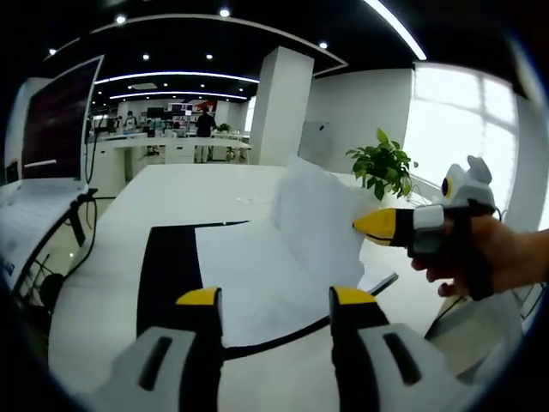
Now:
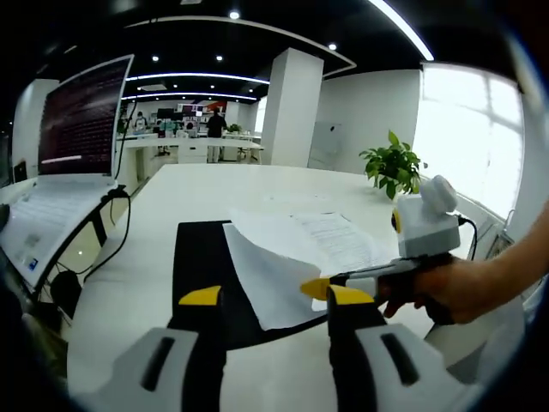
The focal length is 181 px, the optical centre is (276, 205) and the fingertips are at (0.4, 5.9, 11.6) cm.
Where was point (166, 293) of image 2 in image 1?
[133, 302]
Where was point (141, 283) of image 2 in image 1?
[112, 290]
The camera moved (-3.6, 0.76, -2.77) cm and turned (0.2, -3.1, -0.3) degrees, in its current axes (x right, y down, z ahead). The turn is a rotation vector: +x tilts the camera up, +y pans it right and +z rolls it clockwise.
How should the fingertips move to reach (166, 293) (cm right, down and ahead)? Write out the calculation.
In image 1: (133, 302)
Lens distortion: too large to triangulate
Depth ≈ 21.4 cm
Right of the camera ≈ -16.7 cm
Down from the camera ≈ 13.4 cm
From the fingertips = (right, down, depth) − fingertips = (-16.7, 13.4, 21.4) − (0.4, 5.9, 11.6) = (-17.1, 7.5, 9.8) cm
Between the fingers? no
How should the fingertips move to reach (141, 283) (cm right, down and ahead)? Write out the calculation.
In image 1: (112, 290)
Lens distortion: too large to triangulate
Depth ≈ 21.3 cm
Right of the camera ≈ -21.9 cm
Down from the camera ≈ 12.7 cm
From the fingertips = (right, down, depth) − fingertips = (-21.9, 12.7, 21.3) − (0.4, 5.9, 11.6) = (-22.3, 6.8, 9.7) cm
Between the fingers? no
